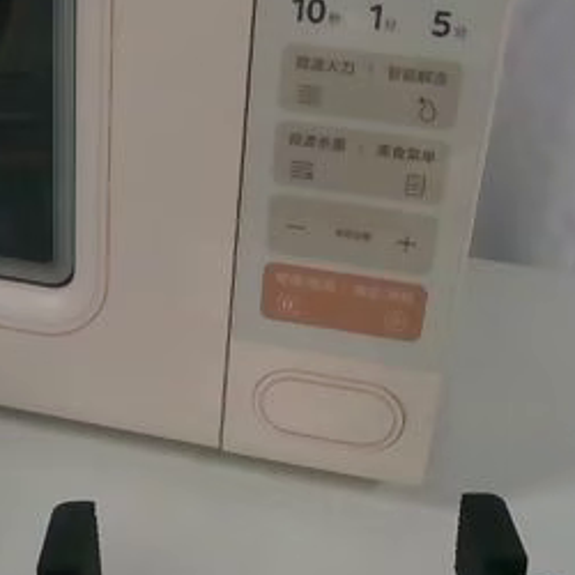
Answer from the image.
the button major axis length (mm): 58
